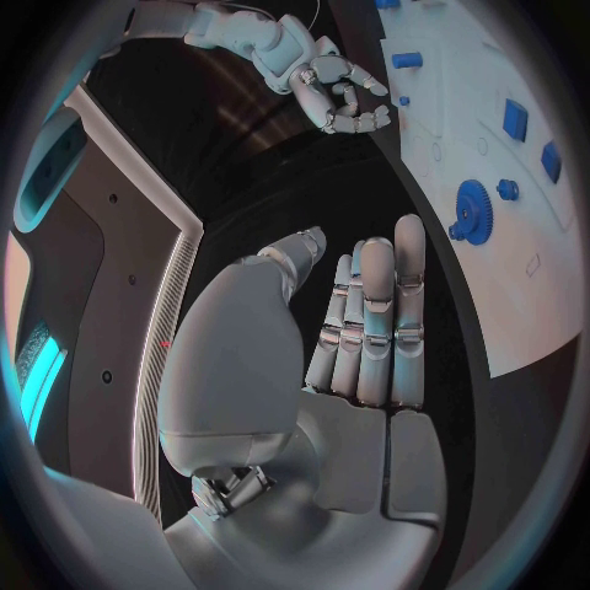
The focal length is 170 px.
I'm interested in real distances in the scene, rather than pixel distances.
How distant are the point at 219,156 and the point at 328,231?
1244 millimetres

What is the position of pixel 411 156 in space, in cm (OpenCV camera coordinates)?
(23.7, -23.1, 25.2)

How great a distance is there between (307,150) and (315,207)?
58.6cm

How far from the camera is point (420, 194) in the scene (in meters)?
0.273

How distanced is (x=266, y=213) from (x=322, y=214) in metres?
0.475

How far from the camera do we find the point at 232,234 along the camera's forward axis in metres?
1.315

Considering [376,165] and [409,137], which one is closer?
[409,137]

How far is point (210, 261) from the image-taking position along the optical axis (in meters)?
1.367

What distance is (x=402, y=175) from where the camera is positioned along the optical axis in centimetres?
35.2

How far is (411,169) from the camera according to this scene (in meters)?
0.275

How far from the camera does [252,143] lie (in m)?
1.158

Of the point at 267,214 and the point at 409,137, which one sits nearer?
the point at 409,137

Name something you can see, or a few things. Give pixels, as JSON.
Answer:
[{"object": "gear", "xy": [472, 213]}]

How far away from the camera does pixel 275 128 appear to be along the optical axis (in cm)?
105.5

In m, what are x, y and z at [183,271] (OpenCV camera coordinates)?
(-1.142, -0.198, 1.444)

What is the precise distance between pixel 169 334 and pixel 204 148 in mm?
1404

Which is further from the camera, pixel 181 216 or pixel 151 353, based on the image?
pixel 181 216

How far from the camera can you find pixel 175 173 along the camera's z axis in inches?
54.14
